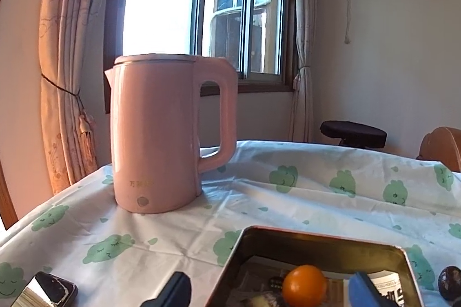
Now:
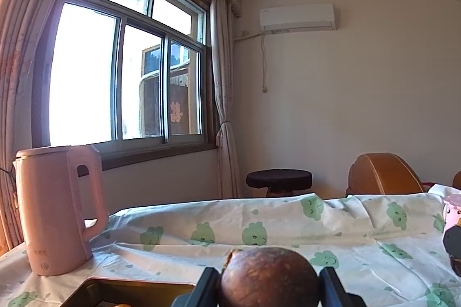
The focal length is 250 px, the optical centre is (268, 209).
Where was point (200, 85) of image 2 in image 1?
[281, 26]
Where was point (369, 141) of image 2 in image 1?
[445, 114]
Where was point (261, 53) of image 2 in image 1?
[346, 4]
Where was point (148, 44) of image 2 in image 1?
out of view
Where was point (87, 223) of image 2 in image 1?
[203, 152]
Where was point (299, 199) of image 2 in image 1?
[432, 165]
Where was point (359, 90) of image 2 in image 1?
[442, 61]
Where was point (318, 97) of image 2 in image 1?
[401, 58]
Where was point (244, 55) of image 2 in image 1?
[328, 3]
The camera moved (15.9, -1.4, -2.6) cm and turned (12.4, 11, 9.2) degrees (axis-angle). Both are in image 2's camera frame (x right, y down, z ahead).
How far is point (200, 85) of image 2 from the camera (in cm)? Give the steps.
Same point in image 1: (281, 26)
Lens distortion: too large to triangulate
Depth by eye ≈ 210.6 cm
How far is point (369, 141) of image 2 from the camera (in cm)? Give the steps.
Same point in image 1: (445, 114)
Lens distortion: too large to triangulate
Depth by eye ≈ 232.5 cm
